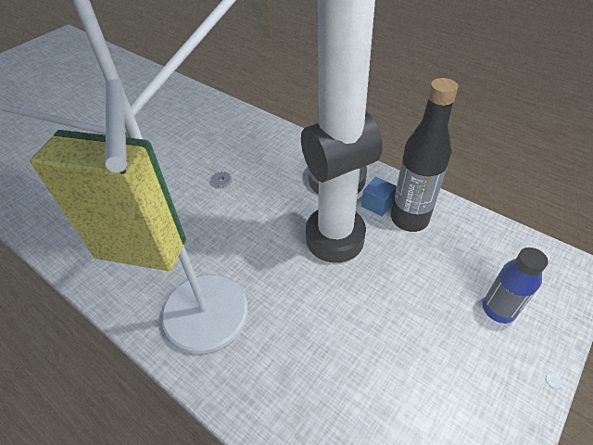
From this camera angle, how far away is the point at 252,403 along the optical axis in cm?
48.5

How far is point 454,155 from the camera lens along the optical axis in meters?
2.004

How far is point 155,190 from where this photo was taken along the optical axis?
0.288m

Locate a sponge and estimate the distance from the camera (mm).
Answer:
[112, 200], 276 mm

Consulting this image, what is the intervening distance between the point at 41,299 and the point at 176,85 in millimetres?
1092

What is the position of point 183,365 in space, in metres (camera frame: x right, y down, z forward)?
(-0.138, 0.176, 0.517)

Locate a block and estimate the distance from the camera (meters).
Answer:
(378, 196), 0.640 meters

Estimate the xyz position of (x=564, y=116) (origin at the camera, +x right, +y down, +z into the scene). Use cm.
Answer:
(138.6, -54.8, 217.3)

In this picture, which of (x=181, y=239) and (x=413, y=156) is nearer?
(x=181, y=239)

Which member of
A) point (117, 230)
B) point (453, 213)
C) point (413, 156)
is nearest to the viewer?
point (117, 230)

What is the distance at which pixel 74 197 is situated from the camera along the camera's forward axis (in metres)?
0.283

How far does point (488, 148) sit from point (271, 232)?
1.721 metres

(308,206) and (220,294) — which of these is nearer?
(220,294)

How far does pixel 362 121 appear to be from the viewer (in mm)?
458

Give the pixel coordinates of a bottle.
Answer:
(515,286)

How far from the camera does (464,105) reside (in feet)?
7.432

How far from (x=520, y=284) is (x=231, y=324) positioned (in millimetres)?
348

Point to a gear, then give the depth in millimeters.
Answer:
[219, 177], 727 millimeters

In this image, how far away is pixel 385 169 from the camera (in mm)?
735

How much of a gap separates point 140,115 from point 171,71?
58.9 cm

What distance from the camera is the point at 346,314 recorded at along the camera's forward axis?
55.5 centimetres
